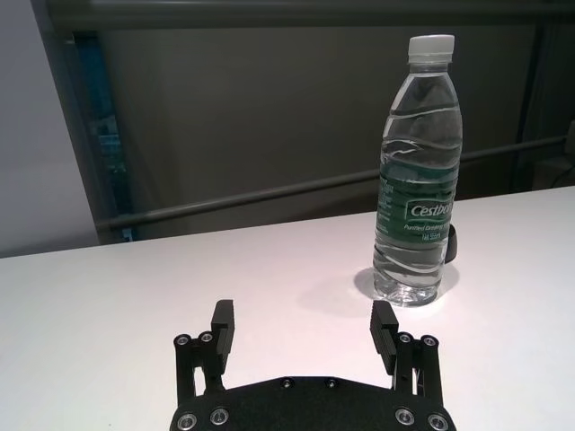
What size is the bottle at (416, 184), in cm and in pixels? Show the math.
Real size ≈ 22.2 cm
Edges: (401, 305), (435, 35)
Size in the image = √((435 - 401)² + (305 - 35)²) = 272 px
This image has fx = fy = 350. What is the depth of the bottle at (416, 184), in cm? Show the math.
Depth = focal length · real size / size in the image = 350 · 22.2 / 272 = 28.6 cm
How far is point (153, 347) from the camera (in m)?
0.291
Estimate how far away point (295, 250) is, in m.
0.437
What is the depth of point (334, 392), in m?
0.104
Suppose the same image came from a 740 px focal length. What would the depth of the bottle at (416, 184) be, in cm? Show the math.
Depth = focal length · real size / size in the image = 740 · 22.2 / 272 = 60.4 cm
